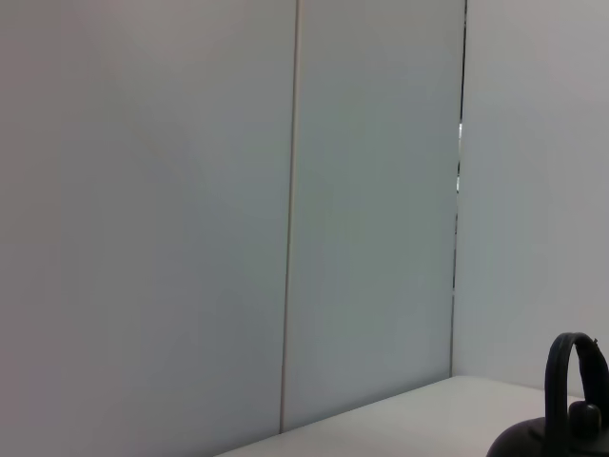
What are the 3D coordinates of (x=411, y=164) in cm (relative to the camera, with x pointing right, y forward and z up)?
(16.2, 83.2, 9.6)

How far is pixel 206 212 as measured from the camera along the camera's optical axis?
558mm

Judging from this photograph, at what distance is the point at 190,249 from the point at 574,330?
58.7cm

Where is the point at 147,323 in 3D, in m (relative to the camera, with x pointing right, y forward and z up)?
(-0.133, 0.516, -0.082)

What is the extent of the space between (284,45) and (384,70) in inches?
7.63

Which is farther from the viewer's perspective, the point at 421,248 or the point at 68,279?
the point at 421,248

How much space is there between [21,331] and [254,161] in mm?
274

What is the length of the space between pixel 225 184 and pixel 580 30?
22.93 inches

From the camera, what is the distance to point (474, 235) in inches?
36.55

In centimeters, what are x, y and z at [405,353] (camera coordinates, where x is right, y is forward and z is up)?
(15.6, 84.2, -17.8)

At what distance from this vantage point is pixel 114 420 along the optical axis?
0.498 m

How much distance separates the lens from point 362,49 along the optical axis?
731mm

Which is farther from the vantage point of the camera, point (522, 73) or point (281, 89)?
point (522, 73)

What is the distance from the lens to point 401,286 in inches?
32.45

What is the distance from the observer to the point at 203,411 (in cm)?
56.7

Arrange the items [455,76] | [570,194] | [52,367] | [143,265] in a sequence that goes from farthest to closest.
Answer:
[455,76] → [570,194] → [143,265] → [52,367]

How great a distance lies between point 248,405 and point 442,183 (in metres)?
0.473

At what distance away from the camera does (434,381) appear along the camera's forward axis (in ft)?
2.992

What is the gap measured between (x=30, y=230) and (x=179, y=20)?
22.9cm

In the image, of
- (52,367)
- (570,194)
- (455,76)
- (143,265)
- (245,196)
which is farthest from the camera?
(455,76)

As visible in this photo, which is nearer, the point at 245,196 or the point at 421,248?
the point at 245,196

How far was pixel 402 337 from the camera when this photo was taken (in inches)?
32.89

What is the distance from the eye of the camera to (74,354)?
1.538 feet
